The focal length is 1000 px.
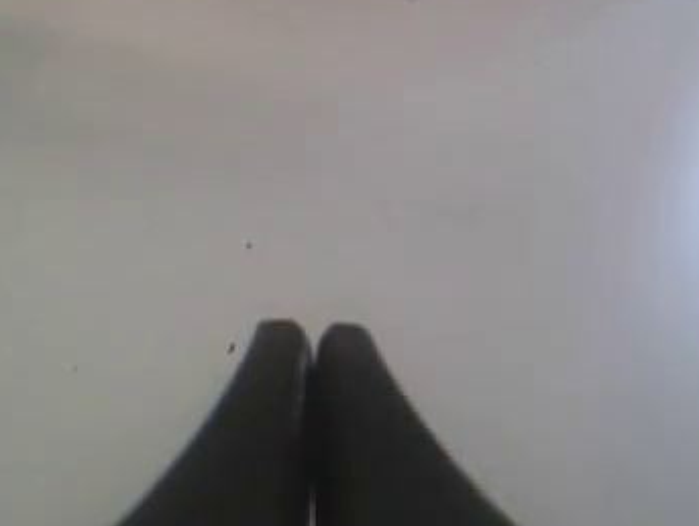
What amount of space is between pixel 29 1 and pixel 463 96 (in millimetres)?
243

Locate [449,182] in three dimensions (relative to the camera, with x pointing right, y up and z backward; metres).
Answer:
(0.047, 0.038, -0.472)

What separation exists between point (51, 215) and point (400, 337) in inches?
5.75

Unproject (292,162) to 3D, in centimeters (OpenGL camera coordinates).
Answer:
(-2.6, 4.6, -45.9)

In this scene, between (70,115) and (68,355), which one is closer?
(68,355)

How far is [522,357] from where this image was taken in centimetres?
39.0

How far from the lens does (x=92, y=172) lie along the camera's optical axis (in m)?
0.424

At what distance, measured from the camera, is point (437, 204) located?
1.498 feet

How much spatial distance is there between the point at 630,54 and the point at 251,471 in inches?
23.25

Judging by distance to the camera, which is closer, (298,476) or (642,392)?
(298,476)

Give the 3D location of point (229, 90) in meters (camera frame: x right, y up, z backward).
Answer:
(-0.060, 0.086, -0.497)

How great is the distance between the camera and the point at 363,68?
0.545 meters

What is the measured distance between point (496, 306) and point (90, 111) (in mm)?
205

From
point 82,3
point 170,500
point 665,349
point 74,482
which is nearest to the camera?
point 170,500

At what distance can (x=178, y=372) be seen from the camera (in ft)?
1.141

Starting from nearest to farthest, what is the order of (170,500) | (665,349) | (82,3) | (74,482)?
(170,500)
(74,482)
(665,349)
(82,3)

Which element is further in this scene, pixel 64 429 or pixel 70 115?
pixel 70 115

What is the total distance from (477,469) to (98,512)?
0.123 metres

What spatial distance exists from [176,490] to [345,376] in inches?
1.04

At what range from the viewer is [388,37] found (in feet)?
1.905

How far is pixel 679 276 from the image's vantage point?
17.72 inches

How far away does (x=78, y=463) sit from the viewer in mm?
312

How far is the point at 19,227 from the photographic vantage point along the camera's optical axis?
0.388 m
